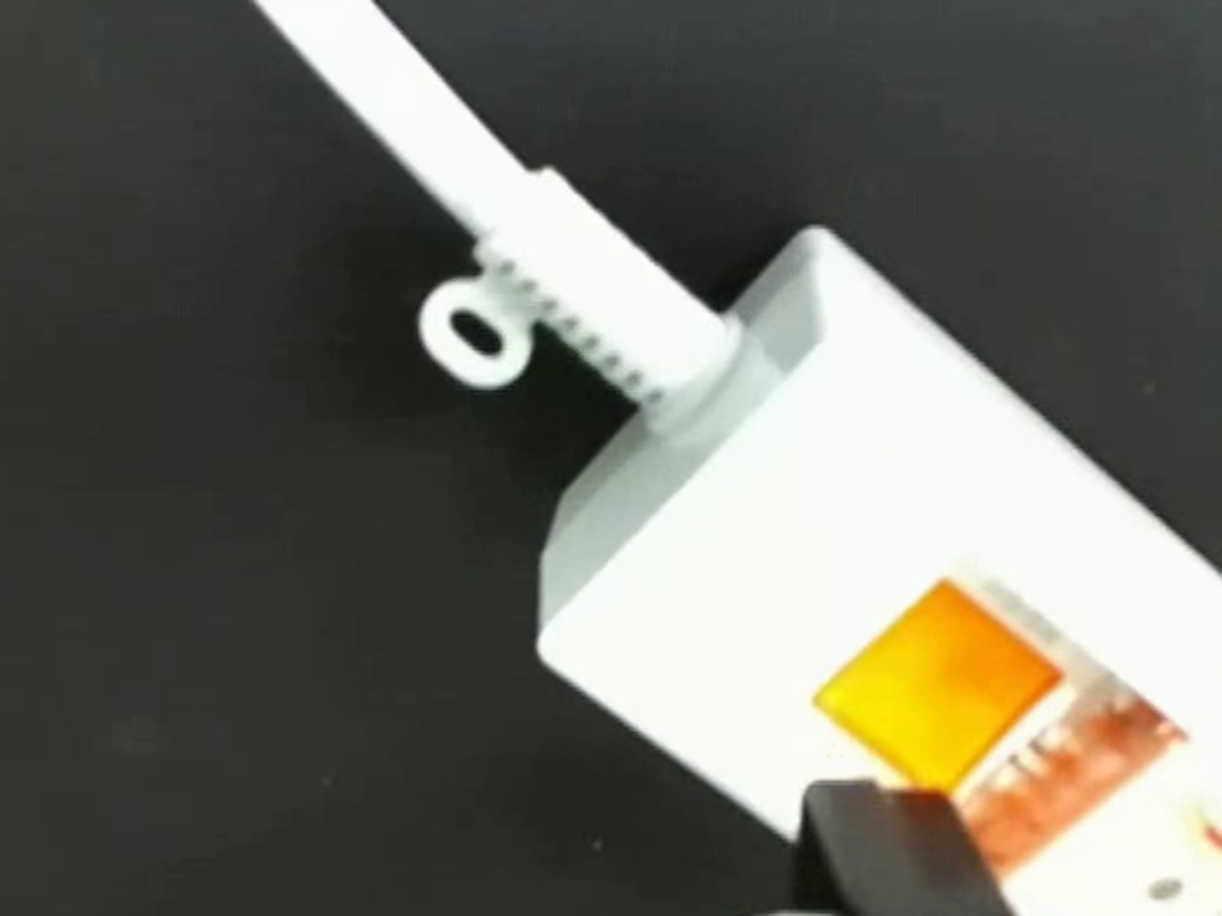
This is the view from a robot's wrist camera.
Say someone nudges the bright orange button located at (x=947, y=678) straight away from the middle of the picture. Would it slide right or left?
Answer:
right
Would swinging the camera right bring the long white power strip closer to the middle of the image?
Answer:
yes
